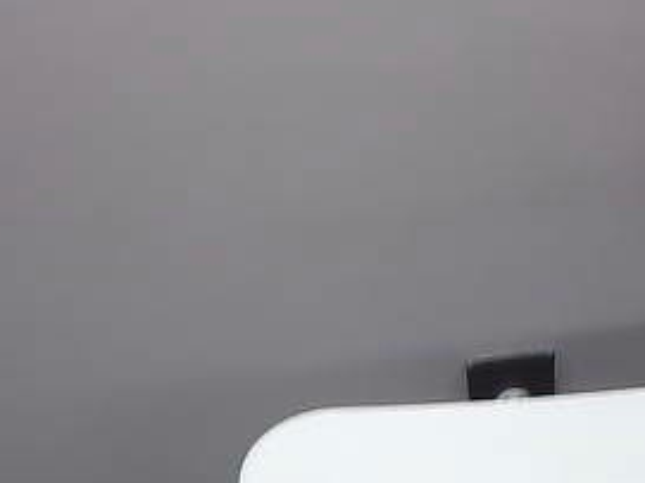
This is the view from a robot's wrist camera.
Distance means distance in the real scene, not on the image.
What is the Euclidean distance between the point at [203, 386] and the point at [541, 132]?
distance from the point at [203, 386] to the point at [541, 132] is roughly 15.4 inches

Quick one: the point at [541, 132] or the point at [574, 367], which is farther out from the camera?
Depth comparison of the point at [574, 367] and the point at [541, 132]: the farther is the point at [574, 367].

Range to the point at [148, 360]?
From the viewpoint of this photo, the point at [148, 360] is 39.1 inches away.

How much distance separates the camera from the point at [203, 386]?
The distance between the lens and the point at [203, 386] is 39.9 inches.

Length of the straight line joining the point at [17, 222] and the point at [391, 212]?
The segment joining the point at [17, 222] and the point at [391, 212] has a length of 12.1 inches.

